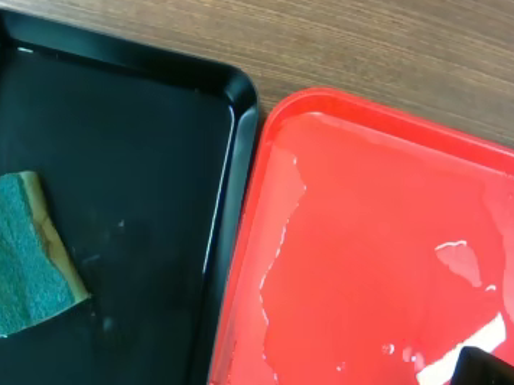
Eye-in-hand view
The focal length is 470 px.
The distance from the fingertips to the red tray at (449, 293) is 321 mm.
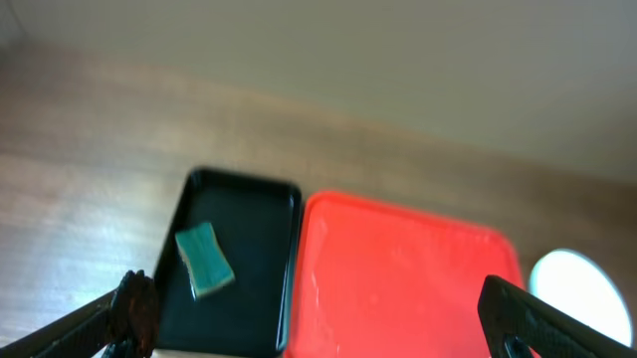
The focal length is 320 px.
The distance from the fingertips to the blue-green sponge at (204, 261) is 397 mm.
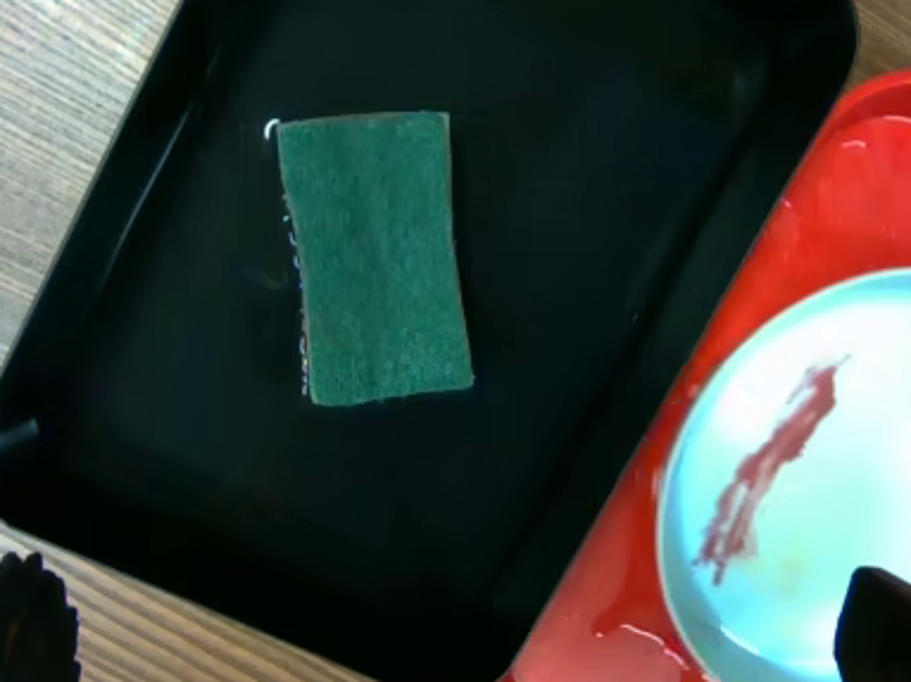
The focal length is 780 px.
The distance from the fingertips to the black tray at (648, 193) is 216 mm.
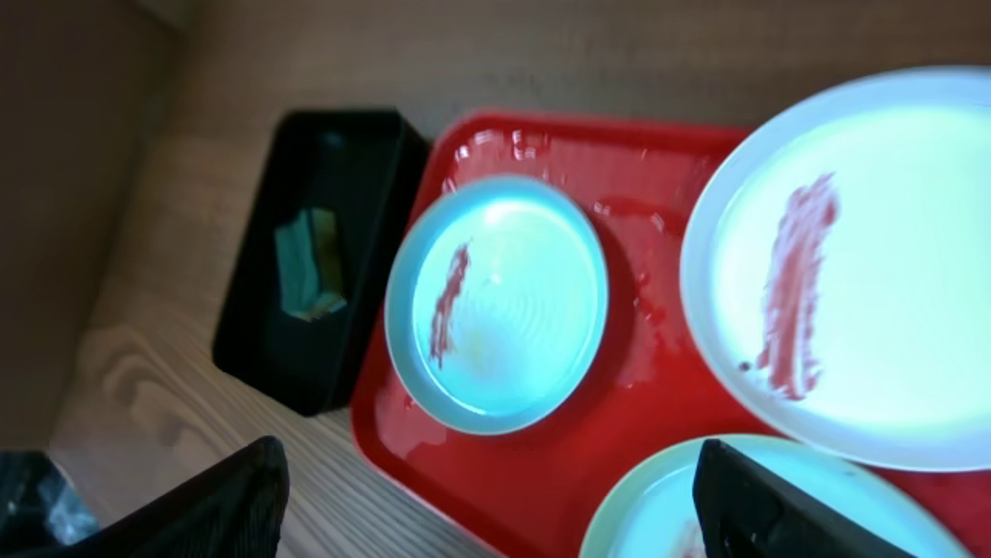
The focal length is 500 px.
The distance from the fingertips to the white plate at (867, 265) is 253 mm.
